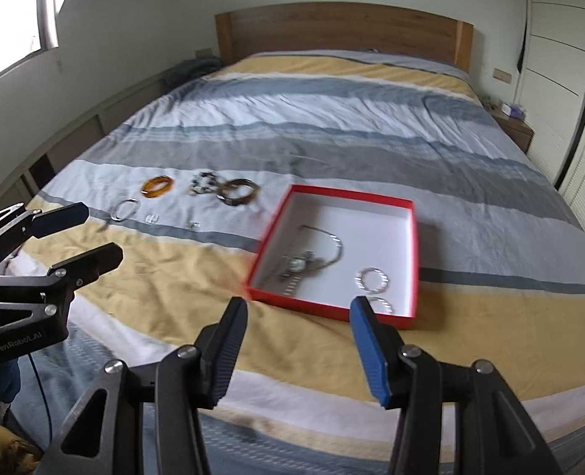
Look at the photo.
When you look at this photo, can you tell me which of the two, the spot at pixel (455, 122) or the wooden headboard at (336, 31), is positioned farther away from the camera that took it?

the wooden headboard at (336, 31)

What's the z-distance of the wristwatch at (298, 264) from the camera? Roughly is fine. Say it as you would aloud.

thirty-five centimetres

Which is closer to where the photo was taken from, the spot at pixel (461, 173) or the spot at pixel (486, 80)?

the spot at pixel (461, 173)

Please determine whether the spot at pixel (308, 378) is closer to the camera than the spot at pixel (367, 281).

yes

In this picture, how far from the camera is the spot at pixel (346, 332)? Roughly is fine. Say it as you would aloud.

twenty-eight centimetres

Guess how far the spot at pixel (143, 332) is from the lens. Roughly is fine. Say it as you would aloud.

twenty-nine centimetres

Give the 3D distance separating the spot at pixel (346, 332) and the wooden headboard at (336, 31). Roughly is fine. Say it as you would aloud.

one hundred eighty-three centimetres

